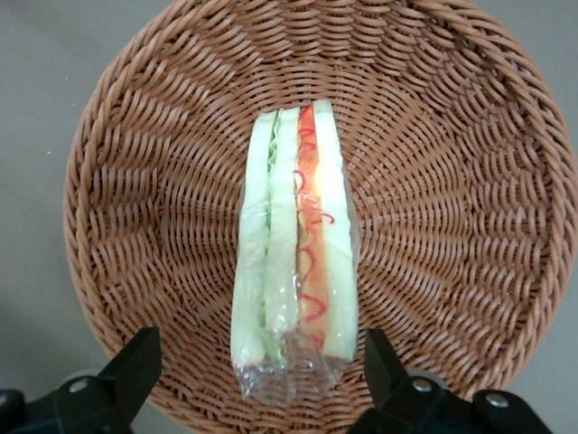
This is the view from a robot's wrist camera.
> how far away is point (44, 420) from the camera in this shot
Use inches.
Roughly 3.8 in
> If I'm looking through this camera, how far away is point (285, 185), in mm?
Roughly 165 mm
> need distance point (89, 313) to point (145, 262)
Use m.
Roughly 0.045 m
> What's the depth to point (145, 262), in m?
Roughly 0.237 m
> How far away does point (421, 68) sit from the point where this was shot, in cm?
Roughly 21.2 cm
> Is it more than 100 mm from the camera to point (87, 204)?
Yes
